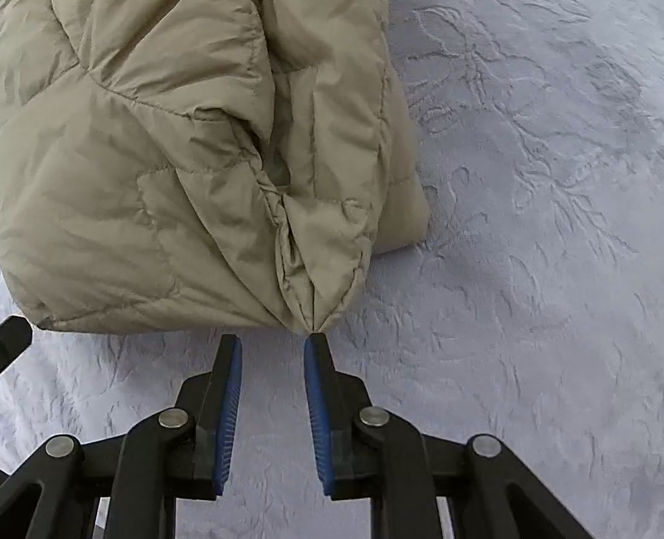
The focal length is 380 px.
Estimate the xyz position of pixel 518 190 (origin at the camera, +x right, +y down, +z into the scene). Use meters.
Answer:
(0.099, -0.039, 0.175)

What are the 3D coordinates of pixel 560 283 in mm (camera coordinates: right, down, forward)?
(121, 8, 170)

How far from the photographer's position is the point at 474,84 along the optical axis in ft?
0.58

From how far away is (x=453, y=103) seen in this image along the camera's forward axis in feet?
0.59

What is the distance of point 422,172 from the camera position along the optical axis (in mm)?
188

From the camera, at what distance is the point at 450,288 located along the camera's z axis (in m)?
0.19

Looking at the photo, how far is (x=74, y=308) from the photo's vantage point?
0.16 meters

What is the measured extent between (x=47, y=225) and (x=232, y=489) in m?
0.21

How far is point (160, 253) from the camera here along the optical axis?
15.1 centimetres

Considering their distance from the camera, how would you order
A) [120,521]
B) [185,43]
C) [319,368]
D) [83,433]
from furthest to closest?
[83,433] > [185,43] > [319,368] > [120,521]

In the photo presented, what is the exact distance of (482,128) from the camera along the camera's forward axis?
0.583ft

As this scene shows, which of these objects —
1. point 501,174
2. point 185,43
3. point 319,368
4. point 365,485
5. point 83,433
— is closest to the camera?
point 365,485

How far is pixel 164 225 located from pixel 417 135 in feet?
0.45

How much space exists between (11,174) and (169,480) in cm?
20.4

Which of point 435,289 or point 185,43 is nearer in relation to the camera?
point 185,43

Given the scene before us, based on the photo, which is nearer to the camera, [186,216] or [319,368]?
[319,368]

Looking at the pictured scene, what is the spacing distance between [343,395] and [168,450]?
4.2 centimetres

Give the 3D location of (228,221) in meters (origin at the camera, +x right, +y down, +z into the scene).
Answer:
(-0.041, -0.019, 0.145)

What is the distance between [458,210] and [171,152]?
0.460 ft

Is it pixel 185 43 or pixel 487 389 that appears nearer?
pixel 185 43

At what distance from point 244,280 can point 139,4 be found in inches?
5.35

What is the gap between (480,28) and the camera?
0.17 metres

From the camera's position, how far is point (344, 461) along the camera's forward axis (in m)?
0.07
